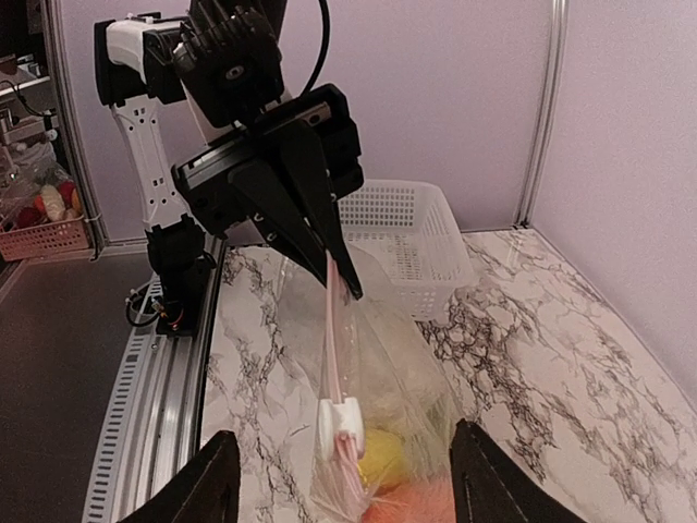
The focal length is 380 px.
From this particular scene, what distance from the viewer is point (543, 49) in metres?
0.676

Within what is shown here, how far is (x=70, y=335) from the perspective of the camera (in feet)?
1.689

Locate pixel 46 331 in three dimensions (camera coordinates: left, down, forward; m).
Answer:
(0.517, 0.130, 0.514)

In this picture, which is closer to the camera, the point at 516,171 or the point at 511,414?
the point at 511,414

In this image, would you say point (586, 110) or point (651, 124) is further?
point (586, 110)

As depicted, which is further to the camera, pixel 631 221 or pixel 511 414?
pixel 631 221

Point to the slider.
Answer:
(340, 420)

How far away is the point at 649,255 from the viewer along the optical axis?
50.3cm

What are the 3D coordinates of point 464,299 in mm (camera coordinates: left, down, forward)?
(-213, 70, 613)

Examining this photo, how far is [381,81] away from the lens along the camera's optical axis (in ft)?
2.224

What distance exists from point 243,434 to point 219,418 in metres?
0.038

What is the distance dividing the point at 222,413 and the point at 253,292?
243 mm

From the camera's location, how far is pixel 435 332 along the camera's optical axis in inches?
21.54

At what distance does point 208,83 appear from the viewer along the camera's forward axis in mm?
124

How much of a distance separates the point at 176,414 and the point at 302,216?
0.377 m

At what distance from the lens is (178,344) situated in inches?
20.43

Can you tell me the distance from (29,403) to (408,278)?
0.660 metres

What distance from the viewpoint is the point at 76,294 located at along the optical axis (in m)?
0.604
